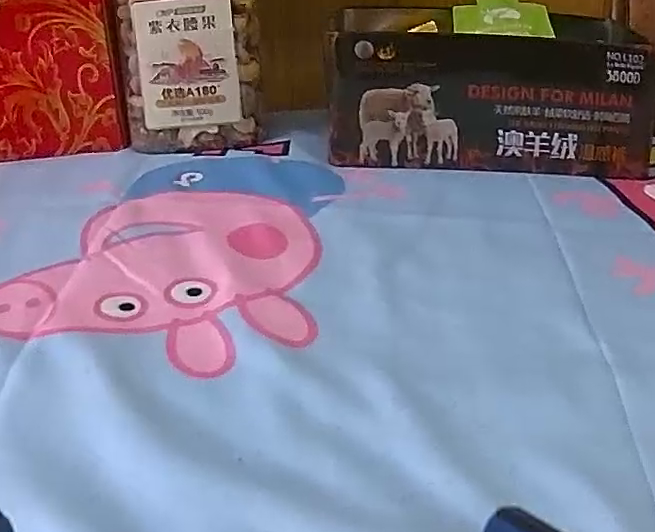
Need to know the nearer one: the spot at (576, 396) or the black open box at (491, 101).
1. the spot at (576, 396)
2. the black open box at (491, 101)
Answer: 1
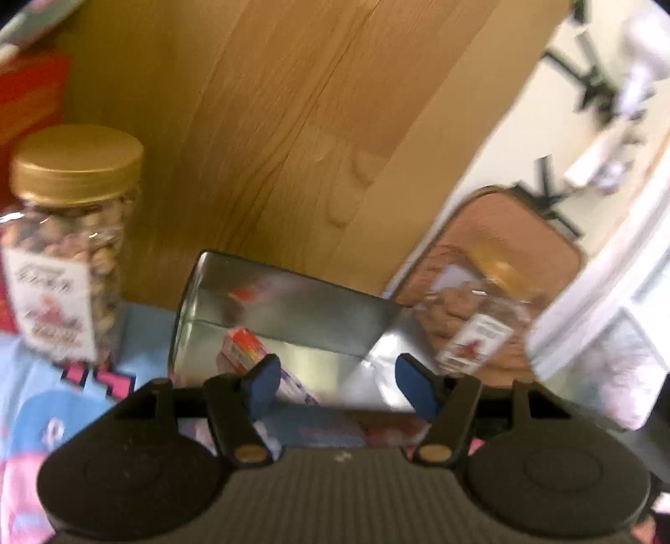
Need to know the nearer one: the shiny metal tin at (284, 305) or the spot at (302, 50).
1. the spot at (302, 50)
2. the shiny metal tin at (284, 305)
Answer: 1
